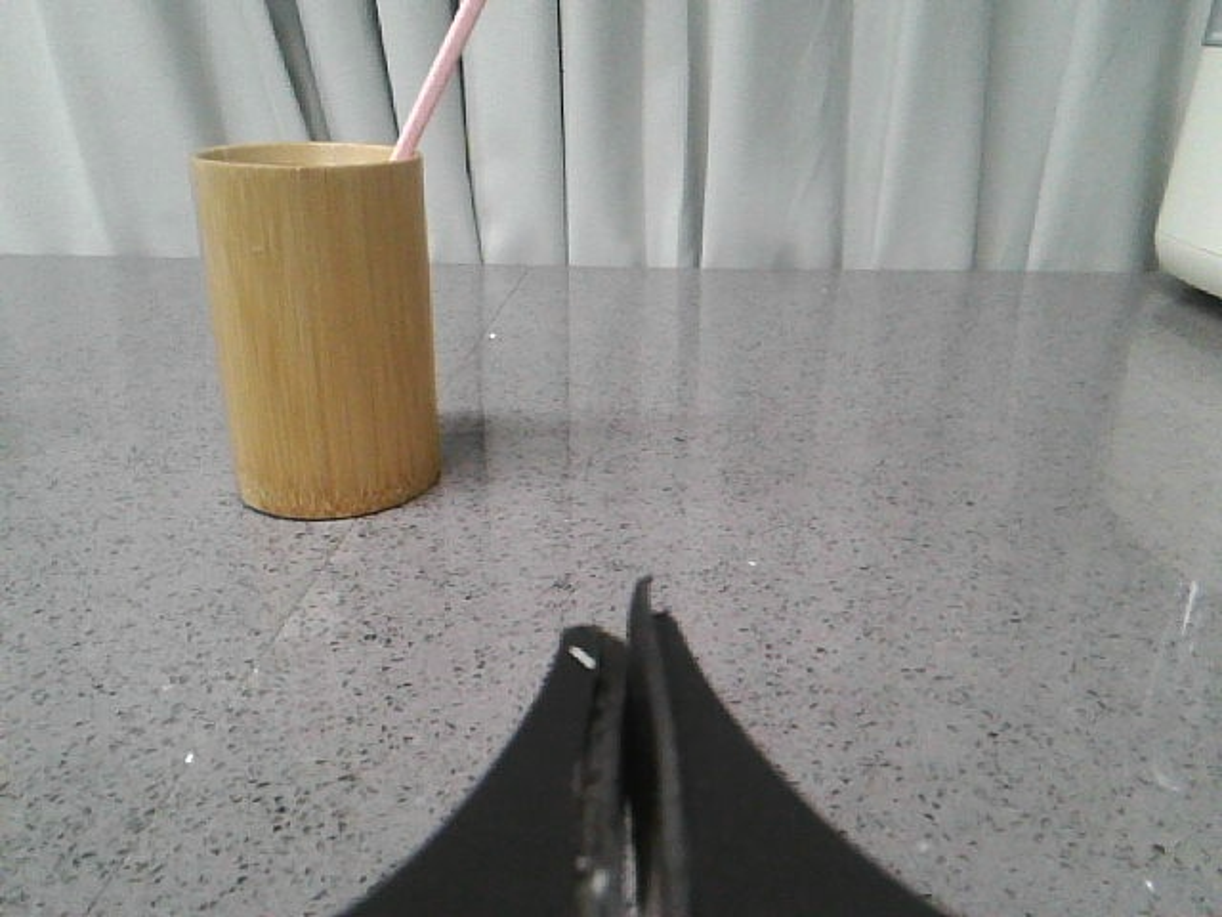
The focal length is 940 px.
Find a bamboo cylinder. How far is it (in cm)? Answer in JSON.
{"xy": [319, 325], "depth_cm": 33.2}
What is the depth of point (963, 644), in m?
0.286
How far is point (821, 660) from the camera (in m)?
0.278
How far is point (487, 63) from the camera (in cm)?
71.6
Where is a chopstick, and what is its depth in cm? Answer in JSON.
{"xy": [442, 73], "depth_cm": 34.9}
